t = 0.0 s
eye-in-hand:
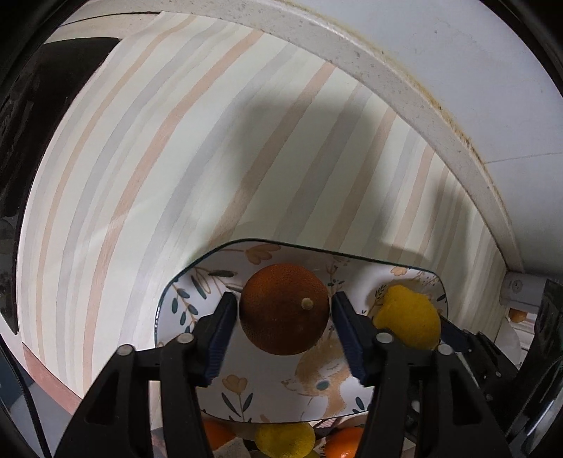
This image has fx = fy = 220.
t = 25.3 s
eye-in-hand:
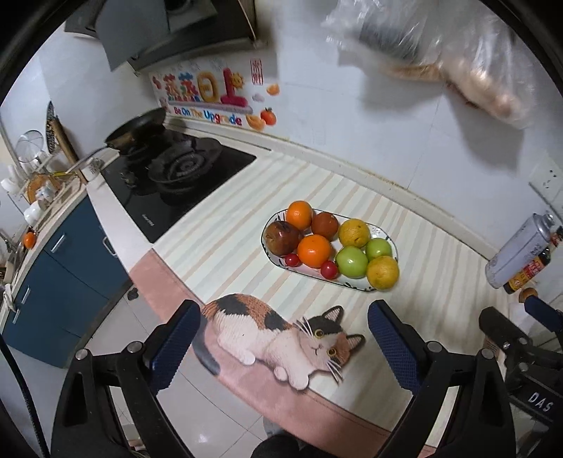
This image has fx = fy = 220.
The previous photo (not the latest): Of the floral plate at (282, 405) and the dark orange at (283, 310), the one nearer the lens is the dark orange.
